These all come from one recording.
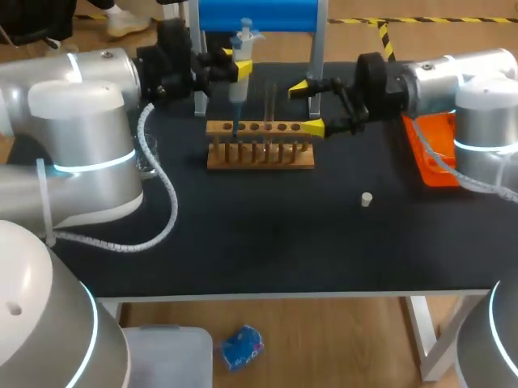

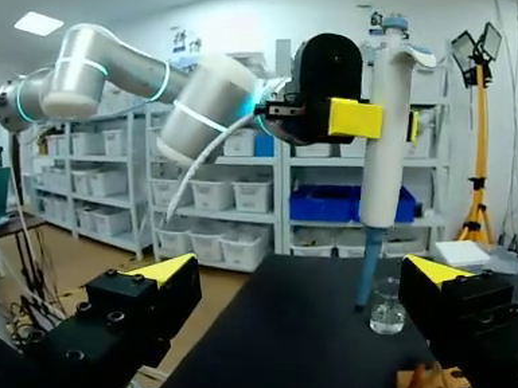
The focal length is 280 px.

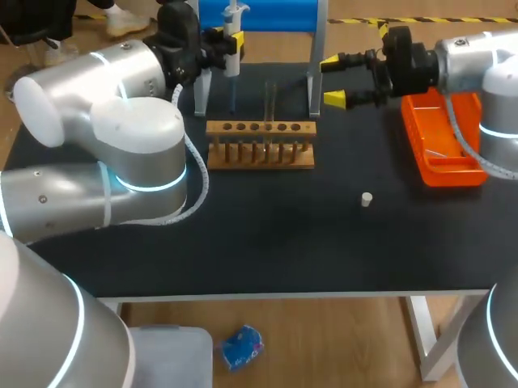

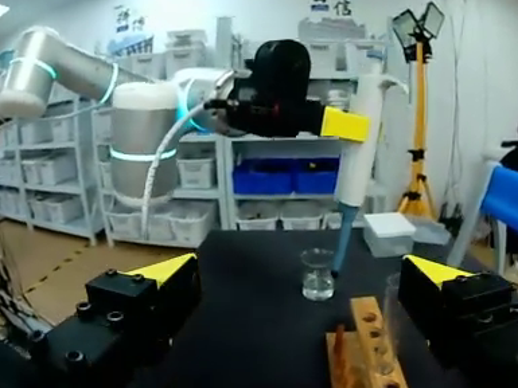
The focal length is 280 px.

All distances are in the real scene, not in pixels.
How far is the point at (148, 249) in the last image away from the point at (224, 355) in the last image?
2.16 meters
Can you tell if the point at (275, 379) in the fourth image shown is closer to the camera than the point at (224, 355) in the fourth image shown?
Yes
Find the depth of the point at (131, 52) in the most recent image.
2.37 meters
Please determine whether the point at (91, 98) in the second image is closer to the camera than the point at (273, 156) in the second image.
Yes
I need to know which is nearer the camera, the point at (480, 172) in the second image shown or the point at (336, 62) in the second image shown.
The point at (336, 62) in the second image shown
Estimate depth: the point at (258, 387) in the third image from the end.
0.32 meters
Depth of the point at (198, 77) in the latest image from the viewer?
0.36 meters
